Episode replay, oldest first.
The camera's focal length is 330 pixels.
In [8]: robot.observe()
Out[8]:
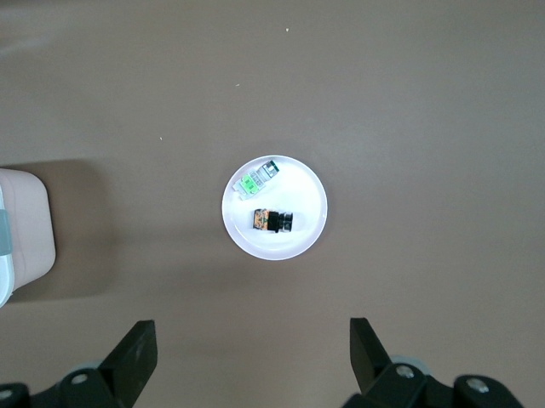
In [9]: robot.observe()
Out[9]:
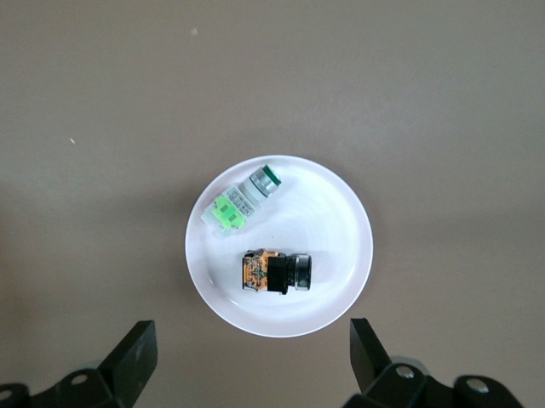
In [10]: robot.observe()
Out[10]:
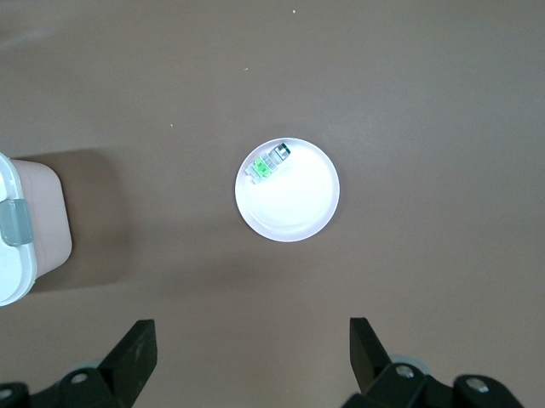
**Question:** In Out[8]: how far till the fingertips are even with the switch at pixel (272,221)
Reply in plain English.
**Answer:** That'd be 405 mm.

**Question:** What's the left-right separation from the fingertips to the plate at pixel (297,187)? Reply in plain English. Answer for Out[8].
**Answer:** That's 56 mm to the right.

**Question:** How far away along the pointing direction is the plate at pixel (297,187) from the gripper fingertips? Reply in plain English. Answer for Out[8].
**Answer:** About 433 mm.

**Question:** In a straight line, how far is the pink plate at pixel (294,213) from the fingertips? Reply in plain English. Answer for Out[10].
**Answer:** Approximately 445 mm.

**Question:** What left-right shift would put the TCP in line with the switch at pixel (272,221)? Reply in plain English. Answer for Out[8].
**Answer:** 12 mm to the right, approximately.

